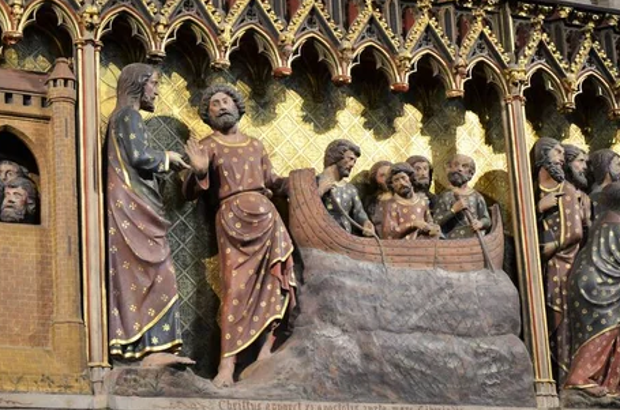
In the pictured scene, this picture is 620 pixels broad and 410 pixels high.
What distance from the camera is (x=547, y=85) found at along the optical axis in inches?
586

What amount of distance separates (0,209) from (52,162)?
1.66 ft

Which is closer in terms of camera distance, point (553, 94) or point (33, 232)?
point (33, 232)

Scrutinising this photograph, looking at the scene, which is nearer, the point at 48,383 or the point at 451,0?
the point at 48,383

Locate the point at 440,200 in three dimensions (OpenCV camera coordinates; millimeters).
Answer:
(1080, -34, 14304)

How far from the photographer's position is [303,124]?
562 inches

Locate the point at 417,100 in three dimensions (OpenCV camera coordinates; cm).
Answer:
(92, -90, 1484)

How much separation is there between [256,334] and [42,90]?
7.89 ft

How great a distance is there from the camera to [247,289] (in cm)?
1296

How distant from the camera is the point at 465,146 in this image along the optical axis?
48.8 feet

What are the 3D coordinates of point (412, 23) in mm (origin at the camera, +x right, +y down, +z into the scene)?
(851, -1510, 14441)

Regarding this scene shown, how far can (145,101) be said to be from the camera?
42.8ft

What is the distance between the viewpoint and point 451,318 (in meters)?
13.6

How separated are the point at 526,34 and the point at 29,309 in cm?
516

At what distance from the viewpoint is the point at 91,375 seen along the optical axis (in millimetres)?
12173

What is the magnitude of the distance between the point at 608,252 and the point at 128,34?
14.2ft

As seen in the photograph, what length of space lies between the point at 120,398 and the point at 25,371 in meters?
0.69

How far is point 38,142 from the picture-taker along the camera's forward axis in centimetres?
1271

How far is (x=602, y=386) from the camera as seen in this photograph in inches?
550

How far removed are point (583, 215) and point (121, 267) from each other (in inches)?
167

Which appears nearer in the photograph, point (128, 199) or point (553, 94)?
point (128, 199)
